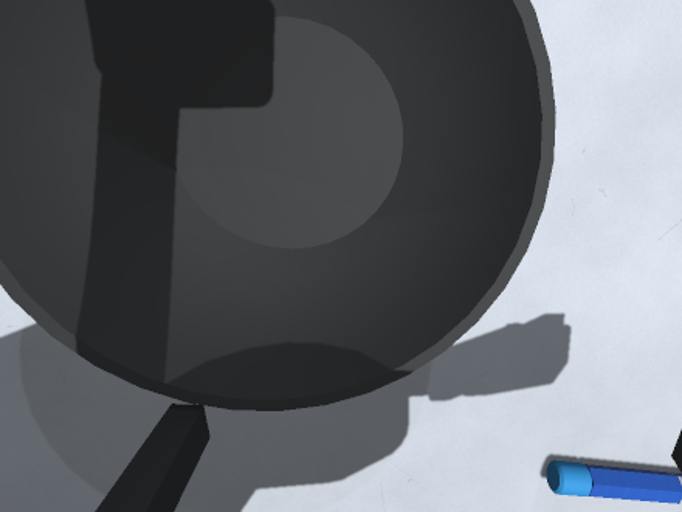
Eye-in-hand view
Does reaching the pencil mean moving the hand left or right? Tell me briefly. I'd say right.
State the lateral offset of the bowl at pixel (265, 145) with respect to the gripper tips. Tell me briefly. 46 millimetres to the left or so.
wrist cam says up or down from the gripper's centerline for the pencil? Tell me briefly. It's down.
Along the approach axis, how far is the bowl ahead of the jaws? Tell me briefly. Something like 41 millimetres.
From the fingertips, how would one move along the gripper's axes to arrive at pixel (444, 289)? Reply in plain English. Looks like 1 millimetre to the right, 26 millimetres up and 19 millimetres forward.
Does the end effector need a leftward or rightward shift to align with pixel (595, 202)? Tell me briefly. Hmm, right.
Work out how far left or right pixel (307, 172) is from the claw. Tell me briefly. Close to 36 millimetres to the left.
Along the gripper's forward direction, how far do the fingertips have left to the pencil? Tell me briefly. About 37 millimetres.
